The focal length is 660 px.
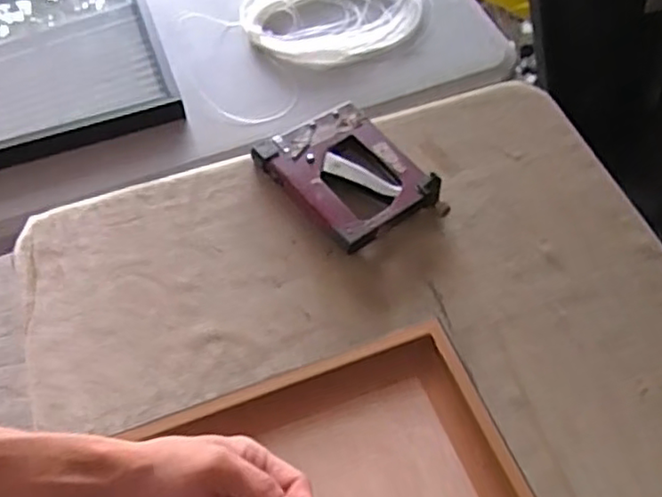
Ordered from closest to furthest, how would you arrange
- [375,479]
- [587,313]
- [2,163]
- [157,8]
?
[375,479]
[587,313]
[2,163]
[157,8]

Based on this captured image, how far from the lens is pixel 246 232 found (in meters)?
0.677

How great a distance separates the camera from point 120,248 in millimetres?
673

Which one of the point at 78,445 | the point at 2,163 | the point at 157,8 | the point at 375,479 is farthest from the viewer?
the point at 157,8

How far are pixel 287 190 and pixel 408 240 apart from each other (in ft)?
0.444

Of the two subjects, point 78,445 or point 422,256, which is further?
point 422,256

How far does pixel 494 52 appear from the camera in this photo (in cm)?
80.5

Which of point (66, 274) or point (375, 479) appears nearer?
point (375, 479)

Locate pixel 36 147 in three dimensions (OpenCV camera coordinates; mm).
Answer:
(-333, -114, 749)

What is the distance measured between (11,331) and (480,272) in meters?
1.227

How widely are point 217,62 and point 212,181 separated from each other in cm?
22.2

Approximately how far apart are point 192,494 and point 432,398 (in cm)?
25.4

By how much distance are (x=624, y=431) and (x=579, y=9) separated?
1.030 metres

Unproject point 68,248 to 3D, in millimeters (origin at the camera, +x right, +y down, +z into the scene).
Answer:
(-264, 0, 669)

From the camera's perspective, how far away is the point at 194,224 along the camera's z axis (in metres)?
0.687

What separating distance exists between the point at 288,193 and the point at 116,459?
0.366 metres

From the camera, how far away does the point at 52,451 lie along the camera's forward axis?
1.218 feet

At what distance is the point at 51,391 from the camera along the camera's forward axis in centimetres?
58.9

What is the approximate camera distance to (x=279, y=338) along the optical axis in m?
0.613

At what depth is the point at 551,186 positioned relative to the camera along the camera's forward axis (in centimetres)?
70.4

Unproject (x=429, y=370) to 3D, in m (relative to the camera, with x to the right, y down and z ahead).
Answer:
(0.085, 0.105, 0.571)

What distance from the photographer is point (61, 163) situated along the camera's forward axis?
2.516ft

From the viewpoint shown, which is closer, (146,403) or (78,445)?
(78,445)
